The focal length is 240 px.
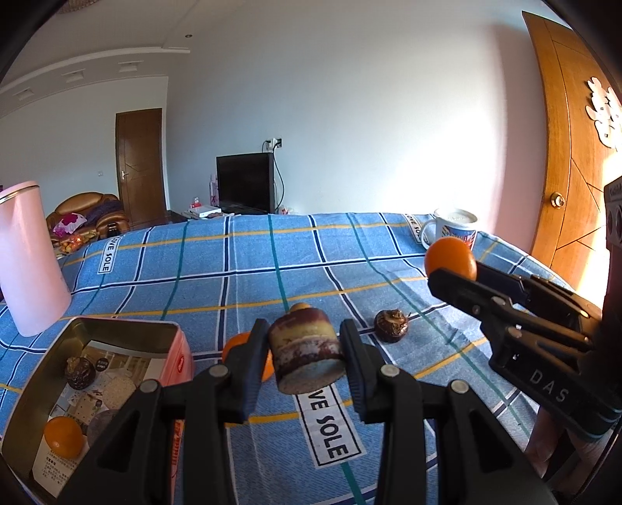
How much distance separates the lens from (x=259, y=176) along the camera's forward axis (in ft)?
5.148

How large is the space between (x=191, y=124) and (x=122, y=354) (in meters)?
3.211

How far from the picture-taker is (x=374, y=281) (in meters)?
0.337

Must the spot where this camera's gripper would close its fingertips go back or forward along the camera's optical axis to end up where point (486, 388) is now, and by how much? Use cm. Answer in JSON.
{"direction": "forward", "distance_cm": 2.1}

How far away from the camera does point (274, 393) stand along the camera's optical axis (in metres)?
0.172

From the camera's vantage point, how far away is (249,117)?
169.8cm

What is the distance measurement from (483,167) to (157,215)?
177.84 inches

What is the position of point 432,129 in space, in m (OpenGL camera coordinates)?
(0.618, 0.659, -0.886)

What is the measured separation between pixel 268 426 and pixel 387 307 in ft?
0.654

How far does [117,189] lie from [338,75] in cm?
377.2

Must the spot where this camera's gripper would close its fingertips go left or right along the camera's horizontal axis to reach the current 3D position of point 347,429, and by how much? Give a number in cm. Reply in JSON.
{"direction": "right", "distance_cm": 3.2}

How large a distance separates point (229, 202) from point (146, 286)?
179.2cm

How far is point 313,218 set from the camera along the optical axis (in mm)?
435

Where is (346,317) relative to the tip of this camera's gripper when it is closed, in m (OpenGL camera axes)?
(0.049, -0.025, -0.136)

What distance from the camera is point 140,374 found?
16.7 centimetres

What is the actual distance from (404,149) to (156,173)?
4.035 metres

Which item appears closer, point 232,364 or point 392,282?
point 232,364

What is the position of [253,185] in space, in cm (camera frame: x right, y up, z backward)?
(-37.0, 58.7, -164.0)

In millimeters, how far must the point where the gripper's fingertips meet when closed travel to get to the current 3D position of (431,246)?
95

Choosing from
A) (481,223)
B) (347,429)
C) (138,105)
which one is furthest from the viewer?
(138,105)

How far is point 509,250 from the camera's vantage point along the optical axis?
344mm

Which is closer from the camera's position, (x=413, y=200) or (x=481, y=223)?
(x=481, y=223)

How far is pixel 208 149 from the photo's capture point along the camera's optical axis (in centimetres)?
228.4

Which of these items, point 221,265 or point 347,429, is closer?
point 347,429

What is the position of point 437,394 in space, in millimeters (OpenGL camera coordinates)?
(47, -45, -65)

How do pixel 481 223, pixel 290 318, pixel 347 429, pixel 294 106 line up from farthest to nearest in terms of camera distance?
pixel 294 106 → pixel 481 223 → pixel 347 429 → pixel 290 318

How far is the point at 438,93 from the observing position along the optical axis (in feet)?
2.541
